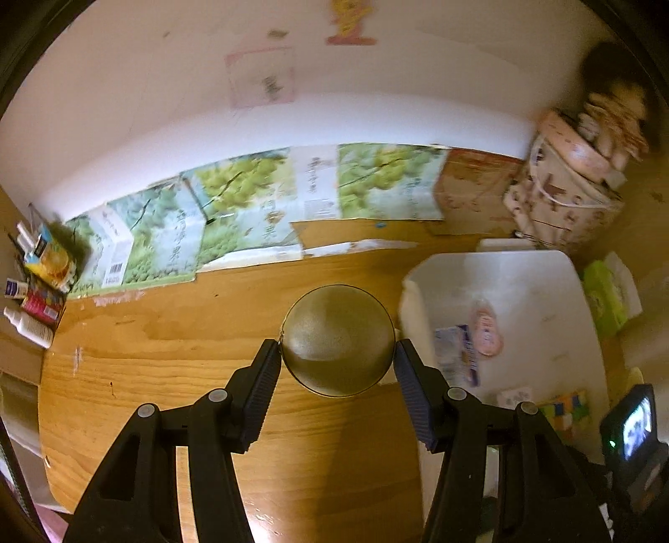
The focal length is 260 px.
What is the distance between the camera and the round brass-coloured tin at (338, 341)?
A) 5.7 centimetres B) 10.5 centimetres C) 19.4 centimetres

B

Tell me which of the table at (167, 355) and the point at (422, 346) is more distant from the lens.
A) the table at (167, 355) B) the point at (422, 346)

A

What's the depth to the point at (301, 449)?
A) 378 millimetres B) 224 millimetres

B

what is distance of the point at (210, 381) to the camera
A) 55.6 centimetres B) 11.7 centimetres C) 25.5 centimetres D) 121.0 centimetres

C

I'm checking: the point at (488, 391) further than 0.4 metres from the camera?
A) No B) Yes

A

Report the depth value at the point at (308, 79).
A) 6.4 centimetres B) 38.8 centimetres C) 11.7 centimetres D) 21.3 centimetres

D

